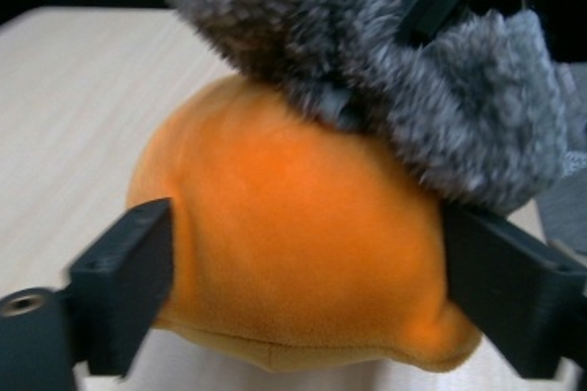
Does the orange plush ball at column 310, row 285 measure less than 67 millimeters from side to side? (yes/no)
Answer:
no
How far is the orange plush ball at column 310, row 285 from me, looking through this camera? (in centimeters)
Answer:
It's roughly 8.0 centimeters from the lens.
